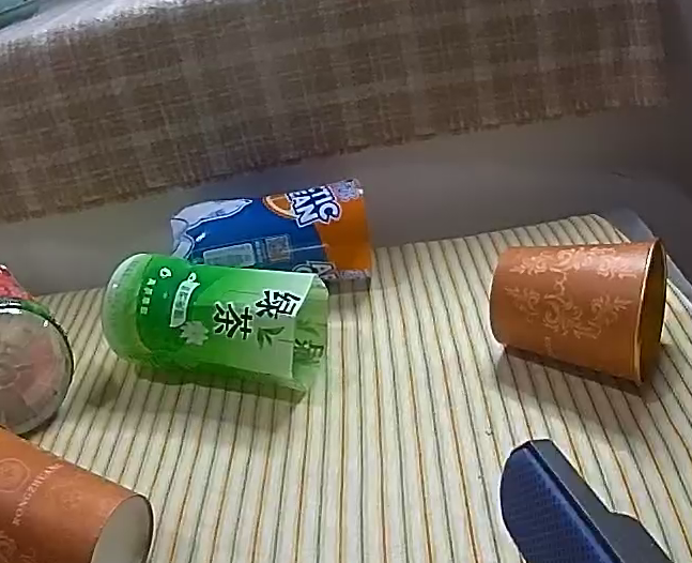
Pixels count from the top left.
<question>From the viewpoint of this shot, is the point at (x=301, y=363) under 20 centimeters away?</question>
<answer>No.</answer>
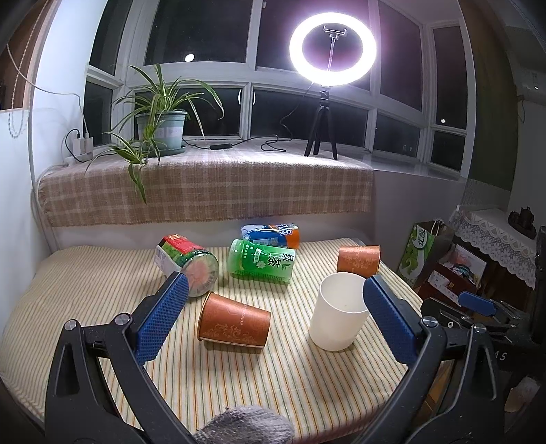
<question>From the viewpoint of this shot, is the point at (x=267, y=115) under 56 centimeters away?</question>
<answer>No.</answer>
